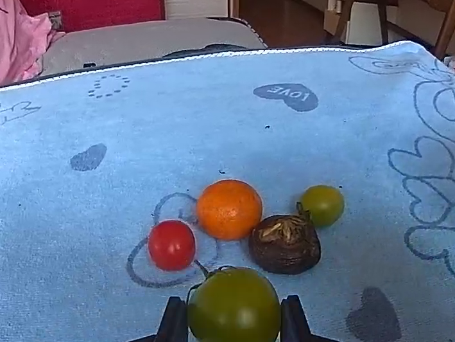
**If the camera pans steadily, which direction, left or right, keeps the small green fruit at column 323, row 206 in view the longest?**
right

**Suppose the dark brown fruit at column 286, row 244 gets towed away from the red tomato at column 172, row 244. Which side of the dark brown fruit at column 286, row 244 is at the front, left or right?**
right

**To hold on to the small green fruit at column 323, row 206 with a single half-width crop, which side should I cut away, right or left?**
left

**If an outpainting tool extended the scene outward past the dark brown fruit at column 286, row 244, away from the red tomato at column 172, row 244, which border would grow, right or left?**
right

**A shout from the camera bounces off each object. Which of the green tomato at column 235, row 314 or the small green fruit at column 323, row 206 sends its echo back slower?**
the small green fruit

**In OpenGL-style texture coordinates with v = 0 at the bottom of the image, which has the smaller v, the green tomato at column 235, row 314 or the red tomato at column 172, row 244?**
the green tomato

